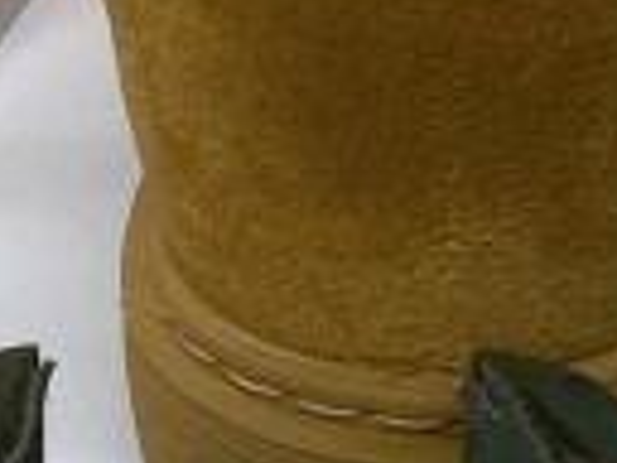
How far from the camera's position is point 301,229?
4.47 inches

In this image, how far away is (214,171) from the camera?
11.5 centimetres

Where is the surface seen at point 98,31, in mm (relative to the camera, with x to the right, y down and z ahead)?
(-53, -50, 267)

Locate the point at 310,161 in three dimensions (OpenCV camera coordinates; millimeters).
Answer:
(0, -7, 108)

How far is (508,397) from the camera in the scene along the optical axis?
0.09m

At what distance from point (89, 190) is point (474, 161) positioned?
0.13 m

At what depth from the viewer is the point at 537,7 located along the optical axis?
3.83 inches

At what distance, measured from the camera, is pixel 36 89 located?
0.823 ft

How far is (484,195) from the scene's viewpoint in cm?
10.8

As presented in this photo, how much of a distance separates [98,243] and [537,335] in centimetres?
12.1

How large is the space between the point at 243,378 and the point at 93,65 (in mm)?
150

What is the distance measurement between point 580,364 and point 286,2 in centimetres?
5.0

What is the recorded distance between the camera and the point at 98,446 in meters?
0.17

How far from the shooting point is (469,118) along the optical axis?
0.10 metres

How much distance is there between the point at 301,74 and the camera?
0.10 metres

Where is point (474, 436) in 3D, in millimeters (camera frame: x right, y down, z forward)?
(15, 19, 97)

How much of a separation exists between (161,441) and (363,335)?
0.04 metres

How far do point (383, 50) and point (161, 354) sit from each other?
5.3 centimetres
